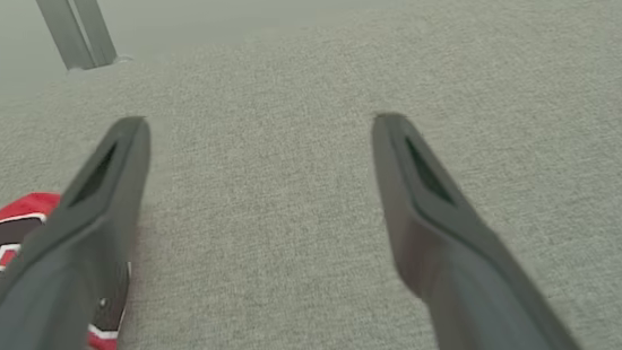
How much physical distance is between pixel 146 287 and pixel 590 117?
238 mm

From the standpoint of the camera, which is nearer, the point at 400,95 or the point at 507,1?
the point at 400,95

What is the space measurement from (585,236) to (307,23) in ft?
0.943

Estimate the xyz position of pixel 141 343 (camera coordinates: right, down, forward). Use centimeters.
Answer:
(-6.9, 6.8, 23.2)

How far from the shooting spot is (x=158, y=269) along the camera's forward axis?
25.9cm

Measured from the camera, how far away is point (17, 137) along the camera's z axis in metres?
0.364

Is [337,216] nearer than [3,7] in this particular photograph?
Yes

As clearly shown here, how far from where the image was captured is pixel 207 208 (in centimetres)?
28.4

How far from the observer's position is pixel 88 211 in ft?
0.268

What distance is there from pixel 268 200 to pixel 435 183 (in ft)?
0.635

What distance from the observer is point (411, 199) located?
0.091 m

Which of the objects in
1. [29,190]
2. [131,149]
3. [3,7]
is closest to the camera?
[131,149]

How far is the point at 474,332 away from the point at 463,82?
0.289m

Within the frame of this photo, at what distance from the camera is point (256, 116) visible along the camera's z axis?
1.129 feet

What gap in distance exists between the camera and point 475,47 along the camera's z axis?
0.379 metres

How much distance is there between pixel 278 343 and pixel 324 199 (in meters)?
0.078

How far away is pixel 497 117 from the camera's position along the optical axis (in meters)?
0.314

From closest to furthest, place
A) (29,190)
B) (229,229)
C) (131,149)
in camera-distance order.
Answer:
1. (131,149)
2. (229,229)
3. (29,190)

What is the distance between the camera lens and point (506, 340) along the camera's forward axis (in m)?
0.074

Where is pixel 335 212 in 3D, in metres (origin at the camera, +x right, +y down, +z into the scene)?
(0.011, 0.017, 0.274)

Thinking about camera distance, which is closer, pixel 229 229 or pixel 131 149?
pixel 131 149

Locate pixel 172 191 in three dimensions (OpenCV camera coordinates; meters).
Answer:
(-0.074, 0.009, 0.298)

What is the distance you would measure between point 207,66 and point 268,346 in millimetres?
245
